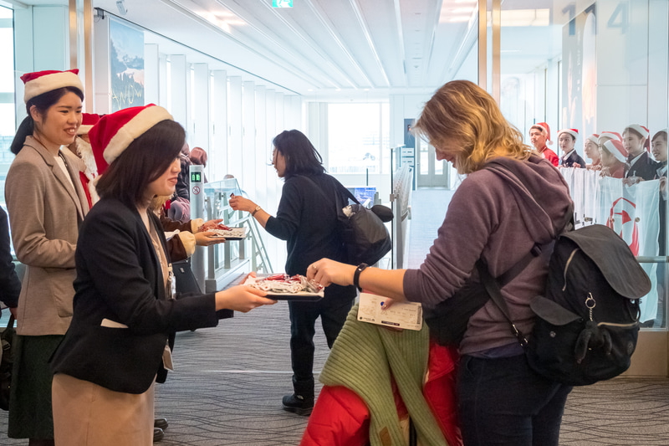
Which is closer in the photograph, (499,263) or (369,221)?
(499,263)

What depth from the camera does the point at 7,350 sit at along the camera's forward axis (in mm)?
2664

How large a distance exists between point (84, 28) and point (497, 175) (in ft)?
12.8

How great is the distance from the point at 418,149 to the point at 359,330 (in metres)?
20.3

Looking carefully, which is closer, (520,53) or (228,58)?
(520,53)

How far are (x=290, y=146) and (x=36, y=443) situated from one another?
1.85 meters

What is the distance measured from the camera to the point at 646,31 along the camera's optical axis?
4.43m

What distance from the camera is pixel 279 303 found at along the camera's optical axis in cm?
742

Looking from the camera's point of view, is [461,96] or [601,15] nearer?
[461,96]

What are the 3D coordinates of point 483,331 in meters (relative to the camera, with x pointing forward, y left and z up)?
(1.59, -0.37, -0.27)

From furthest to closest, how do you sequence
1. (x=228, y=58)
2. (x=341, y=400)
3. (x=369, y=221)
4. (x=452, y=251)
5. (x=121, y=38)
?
1. (x=228, y=58)
2. (x=121, y=38)
3. (x=369, y=221)
4. (x=341, y=400)
5. (x=452, y=251)

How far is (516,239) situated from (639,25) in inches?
142

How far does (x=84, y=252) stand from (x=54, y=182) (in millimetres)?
976

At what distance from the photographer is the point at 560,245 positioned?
5.04ft

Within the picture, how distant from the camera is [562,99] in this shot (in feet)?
16.1

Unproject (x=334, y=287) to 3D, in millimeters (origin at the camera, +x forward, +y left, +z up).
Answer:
(3418, 2, -344)

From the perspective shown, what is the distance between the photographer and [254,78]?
14.4m

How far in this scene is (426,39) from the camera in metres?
10.5

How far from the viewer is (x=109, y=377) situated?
5.36ft

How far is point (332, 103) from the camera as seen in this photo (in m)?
21.1

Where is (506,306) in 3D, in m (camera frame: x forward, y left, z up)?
(1.57, -0.42, -0.21)

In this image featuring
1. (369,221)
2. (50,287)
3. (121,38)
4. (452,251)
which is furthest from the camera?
(121,38)

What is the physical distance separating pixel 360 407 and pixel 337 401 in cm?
7
